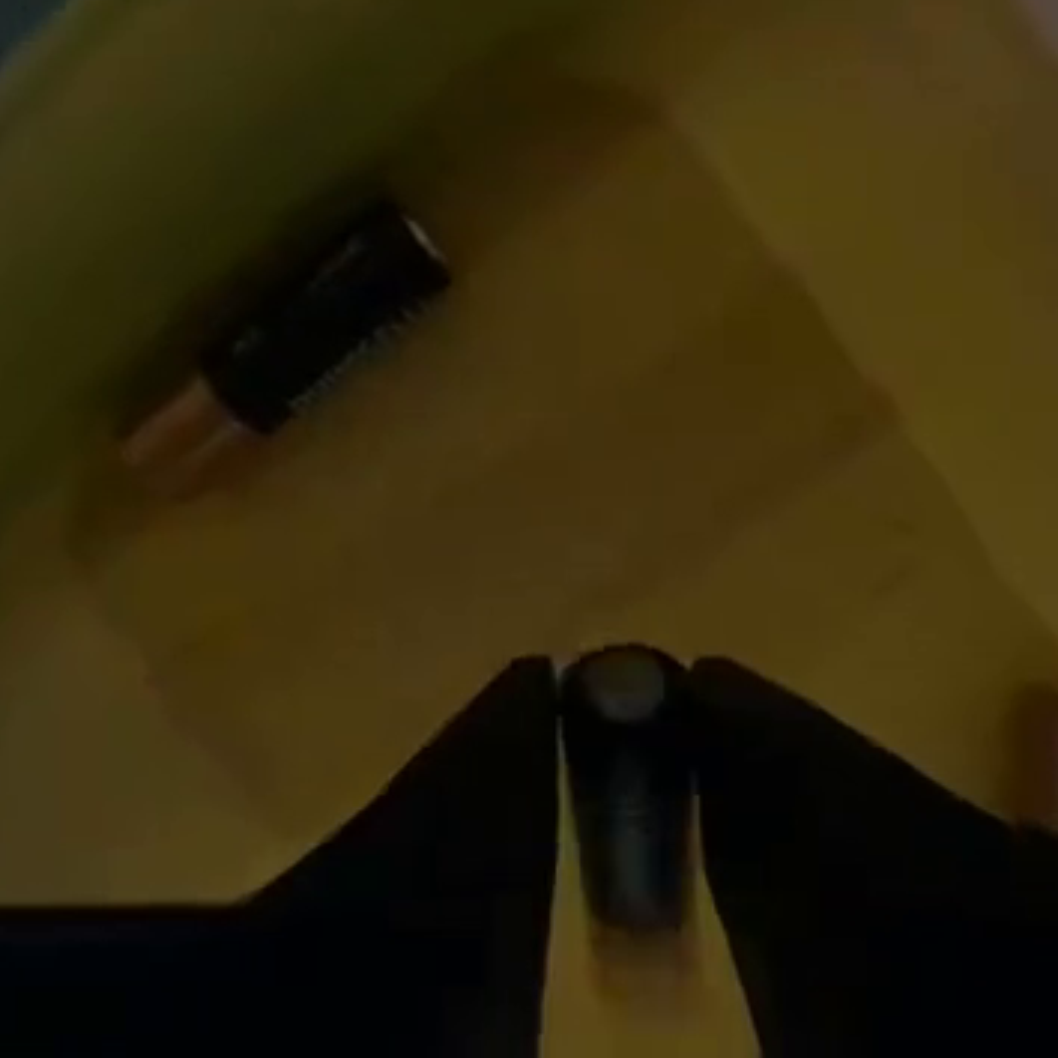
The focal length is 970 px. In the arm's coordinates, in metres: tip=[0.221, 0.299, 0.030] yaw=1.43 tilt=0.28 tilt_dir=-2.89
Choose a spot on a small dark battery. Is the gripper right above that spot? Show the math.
Small dark battery: pixel (623, 769)
Spot straight below the gripper: (628, 698)
Offset right in the image: about 0.000 m
Offset up in the image: about -0.006 m
Image right, in the arm's axes = (cos(yaw), sin(yaw)) = (cos(1.43), sin(1.43)) = (0.140, 0.990)
Image up, in the arm's axes = (-sin(yaw), cos(yaw)) = (-0.990, 0.140)
Move = offset right * image right + offset up * image up = 0.000 * (0.140, 0.990) + (-0.006) * (-0.990, 0.140) = (0.006, -0.001) m
Target = tip + move = (0.221, 0.299) + (0.006, -0.001) = (0.227, 0.298) m
Length of the move = sqrt(0.006^2 + (-0.001)^2) = 0.006 m
Lined up (within 0.02 m)? 0.006 < 0.02, so yes
